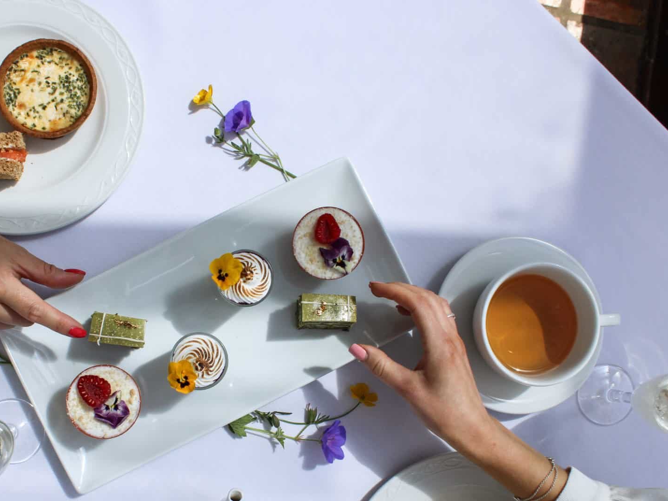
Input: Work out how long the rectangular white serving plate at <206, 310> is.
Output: 32.8 cm.
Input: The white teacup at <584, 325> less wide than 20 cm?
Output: Yes.
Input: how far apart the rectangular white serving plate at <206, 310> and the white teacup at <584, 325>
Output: 30.8 cm.
